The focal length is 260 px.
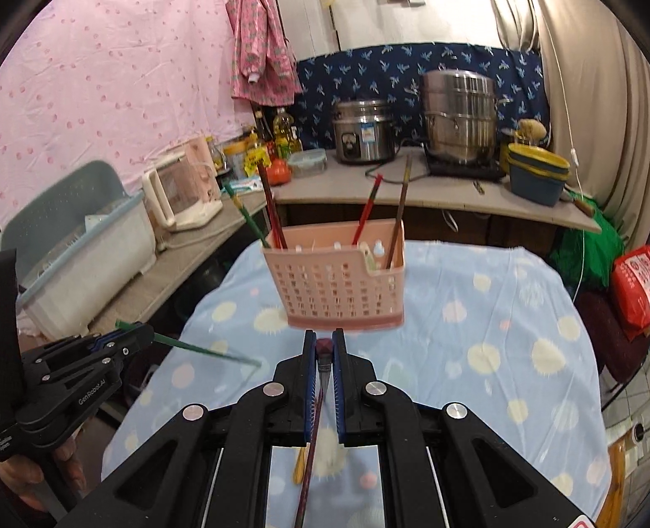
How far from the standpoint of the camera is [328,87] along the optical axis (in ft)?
3.42

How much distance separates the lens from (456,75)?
0.56m

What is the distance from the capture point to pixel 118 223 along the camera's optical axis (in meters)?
0.42

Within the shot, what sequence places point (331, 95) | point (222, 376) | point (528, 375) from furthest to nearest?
point (331, 95)
point (222, 376)
point (528, 375)

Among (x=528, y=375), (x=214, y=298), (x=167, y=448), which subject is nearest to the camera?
(x=167, y=448)

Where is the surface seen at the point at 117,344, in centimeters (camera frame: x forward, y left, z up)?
(14.0, 15.4, -5.8)

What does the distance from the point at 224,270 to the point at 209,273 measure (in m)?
0.07

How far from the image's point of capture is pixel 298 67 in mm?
1012

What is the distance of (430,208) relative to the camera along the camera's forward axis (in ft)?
2.38

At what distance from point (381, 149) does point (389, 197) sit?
350 mm

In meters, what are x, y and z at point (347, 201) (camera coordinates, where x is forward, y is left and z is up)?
(0.732, -0.065, 0.180)

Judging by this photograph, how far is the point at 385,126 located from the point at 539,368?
3.006 ft

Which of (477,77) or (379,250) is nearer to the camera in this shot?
(379,250)

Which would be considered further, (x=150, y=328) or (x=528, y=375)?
(x=528, y=375)

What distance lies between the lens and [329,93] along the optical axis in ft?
3.49

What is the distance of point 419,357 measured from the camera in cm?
32.1

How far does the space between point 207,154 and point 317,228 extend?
22.77 inches

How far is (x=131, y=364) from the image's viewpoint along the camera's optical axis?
604mm

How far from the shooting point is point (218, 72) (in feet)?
2.94

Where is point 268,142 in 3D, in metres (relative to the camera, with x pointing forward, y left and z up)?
(1.077, 0.257, 0.558)

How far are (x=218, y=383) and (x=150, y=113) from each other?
898 mm

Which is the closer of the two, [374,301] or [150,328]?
[150,328]

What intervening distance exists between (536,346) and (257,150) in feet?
3.46
